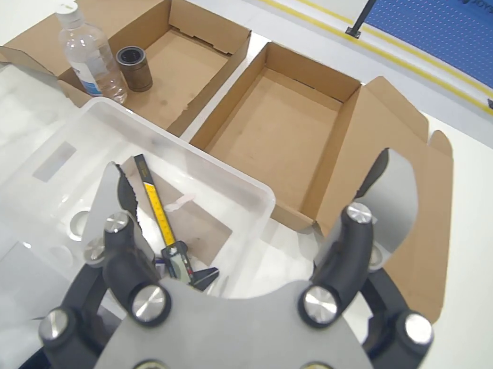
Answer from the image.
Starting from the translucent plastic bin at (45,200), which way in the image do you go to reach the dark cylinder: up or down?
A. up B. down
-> A
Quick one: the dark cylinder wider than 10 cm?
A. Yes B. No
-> B
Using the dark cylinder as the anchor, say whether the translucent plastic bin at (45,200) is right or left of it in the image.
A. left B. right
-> A
